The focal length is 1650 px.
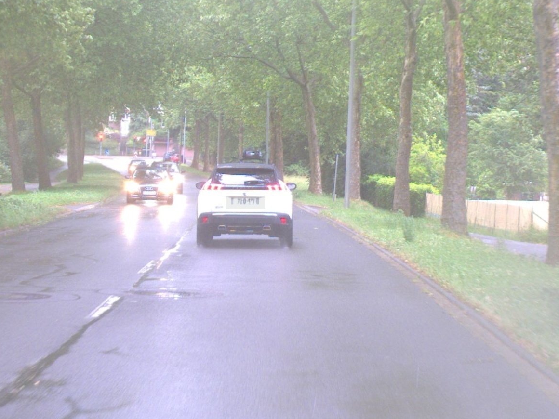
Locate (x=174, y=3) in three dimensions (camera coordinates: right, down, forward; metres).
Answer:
(-4.32, -8.44, 68.08)

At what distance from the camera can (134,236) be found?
1145 inches

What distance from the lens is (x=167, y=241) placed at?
2910cm

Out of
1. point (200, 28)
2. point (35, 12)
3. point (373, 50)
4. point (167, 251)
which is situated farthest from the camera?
point (200, 28)

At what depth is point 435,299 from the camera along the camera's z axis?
19.4 meters

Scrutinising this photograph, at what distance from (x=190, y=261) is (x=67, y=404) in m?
15.1

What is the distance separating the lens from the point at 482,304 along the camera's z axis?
17.9 meters

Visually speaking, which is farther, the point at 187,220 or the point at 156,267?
the point at 187,220

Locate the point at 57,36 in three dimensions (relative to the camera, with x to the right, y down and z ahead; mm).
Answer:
(-6608, -5125, 49265)

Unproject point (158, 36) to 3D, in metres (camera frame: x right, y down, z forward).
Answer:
(-5.09, -7.23, 69.44)

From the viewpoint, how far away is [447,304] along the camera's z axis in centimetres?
1868

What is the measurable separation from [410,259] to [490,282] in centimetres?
727

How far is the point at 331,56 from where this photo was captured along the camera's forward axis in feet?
224

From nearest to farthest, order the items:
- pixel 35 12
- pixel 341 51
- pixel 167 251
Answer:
1. pixel 167 251
2. pixel 35 12
3. pixel 341 51

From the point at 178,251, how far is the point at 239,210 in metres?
1.30

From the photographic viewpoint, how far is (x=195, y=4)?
70.7 metres

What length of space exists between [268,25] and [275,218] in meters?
48.6

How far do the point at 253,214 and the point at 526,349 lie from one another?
15499mm

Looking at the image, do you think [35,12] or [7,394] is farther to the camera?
[35,12]

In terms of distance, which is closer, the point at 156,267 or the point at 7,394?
the point at 7,394

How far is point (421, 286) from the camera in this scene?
2103 cm

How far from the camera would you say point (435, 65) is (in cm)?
6265

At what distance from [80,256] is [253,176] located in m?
4.04
